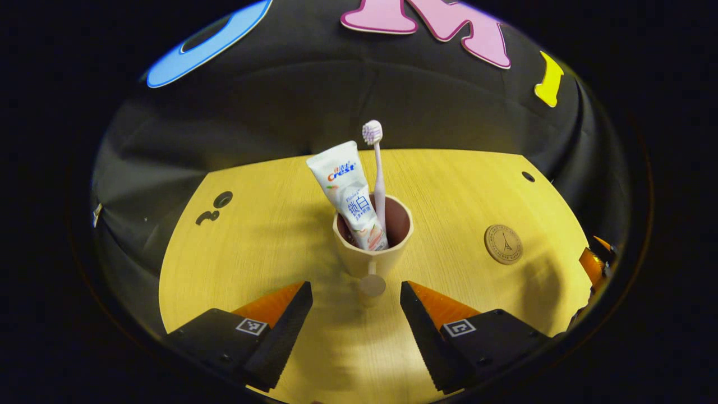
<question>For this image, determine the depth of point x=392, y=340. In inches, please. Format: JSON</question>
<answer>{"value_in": 6}</answer>
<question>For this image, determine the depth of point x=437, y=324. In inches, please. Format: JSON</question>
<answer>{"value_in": 3}</answer>
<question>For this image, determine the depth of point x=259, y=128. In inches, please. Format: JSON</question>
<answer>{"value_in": 11}</answer>
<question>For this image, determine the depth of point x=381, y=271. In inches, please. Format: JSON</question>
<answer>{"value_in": 7}</answer>
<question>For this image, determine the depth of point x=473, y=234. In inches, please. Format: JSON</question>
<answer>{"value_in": 10}</answer>
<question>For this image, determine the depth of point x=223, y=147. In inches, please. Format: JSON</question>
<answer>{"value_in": 11}</answer>
